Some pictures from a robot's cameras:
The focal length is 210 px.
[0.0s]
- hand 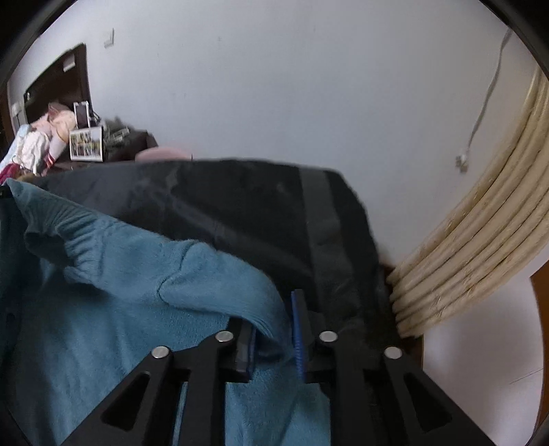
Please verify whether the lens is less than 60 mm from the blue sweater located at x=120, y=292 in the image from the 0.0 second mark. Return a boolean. False
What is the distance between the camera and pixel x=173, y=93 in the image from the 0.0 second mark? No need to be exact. 615 mm.
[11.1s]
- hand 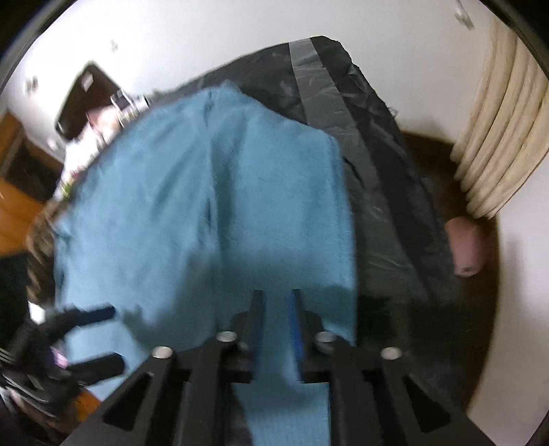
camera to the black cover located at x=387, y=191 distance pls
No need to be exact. 166 mm.
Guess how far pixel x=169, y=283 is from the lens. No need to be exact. 197 mm.
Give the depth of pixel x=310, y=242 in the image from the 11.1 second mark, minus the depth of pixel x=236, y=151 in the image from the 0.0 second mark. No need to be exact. -632 mm.
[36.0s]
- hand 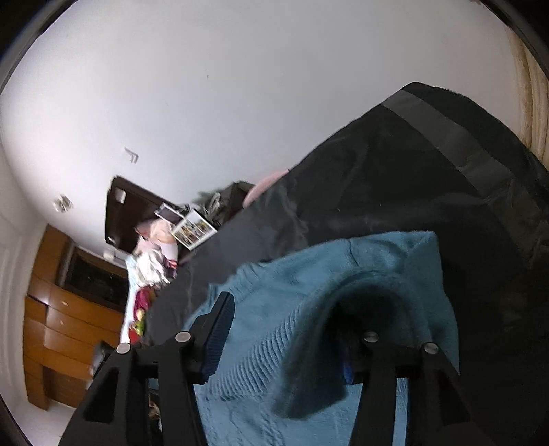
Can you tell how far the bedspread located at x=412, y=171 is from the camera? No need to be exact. 183 mm.
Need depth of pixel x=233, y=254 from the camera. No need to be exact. 373 mm.
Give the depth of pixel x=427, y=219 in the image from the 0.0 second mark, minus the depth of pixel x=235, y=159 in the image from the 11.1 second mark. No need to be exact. 589 mm.
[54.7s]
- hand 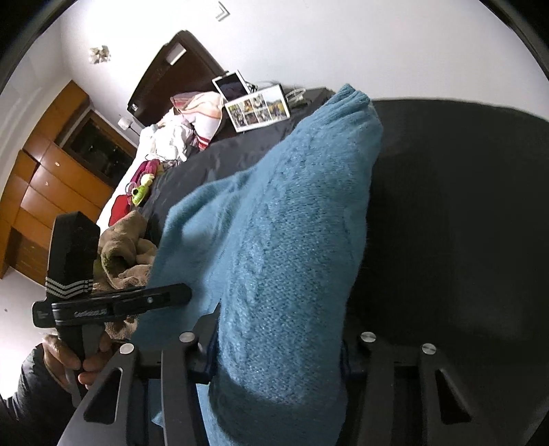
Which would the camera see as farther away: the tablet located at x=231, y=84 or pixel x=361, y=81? The tablet located at x=231, y=84.
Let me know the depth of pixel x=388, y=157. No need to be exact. 187 mm.
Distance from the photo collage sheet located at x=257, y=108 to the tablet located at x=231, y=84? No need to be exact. 220 mm.
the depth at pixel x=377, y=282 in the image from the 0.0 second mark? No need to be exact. 250 mm.
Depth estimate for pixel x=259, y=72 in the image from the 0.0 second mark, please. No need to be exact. 524 mm.
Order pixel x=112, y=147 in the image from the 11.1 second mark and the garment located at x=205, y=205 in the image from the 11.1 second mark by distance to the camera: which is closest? The garment located at x=205, y=205 in the image from the 11.1 second mark.
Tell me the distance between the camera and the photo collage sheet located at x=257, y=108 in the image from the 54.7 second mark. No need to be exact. 666 mm.
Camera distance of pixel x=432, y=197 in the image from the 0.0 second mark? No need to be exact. 707 mm.
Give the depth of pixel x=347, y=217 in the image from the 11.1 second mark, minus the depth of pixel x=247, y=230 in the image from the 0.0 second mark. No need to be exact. -102 mm.
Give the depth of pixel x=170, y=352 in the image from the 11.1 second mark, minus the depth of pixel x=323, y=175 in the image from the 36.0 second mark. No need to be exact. -214 mm.
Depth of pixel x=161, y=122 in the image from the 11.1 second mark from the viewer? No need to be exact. 328 mm.
